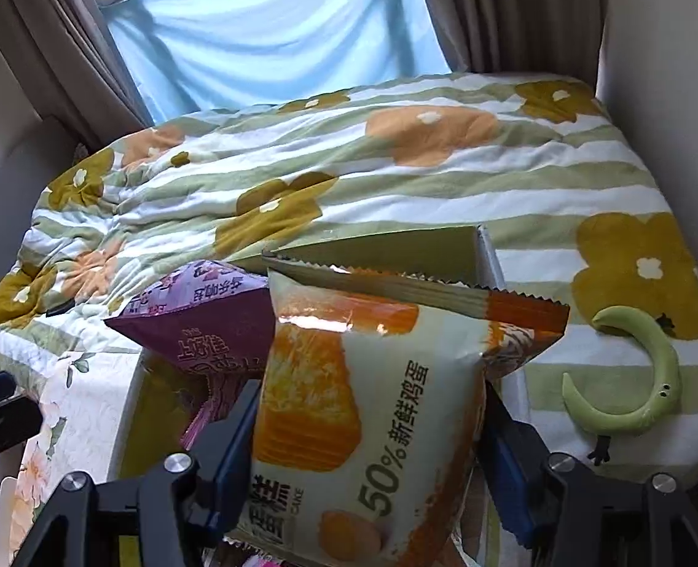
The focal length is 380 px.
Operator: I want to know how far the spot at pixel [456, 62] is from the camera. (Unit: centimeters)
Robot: about 104.9 cm
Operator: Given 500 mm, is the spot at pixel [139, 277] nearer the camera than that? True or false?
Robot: false
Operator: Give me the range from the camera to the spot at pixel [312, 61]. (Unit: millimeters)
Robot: about 1238 mm
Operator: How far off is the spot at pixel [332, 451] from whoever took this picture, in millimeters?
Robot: about 82 mm
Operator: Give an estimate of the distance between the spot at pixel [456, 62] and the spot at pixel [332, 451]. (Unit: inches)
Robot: about 50.4 in
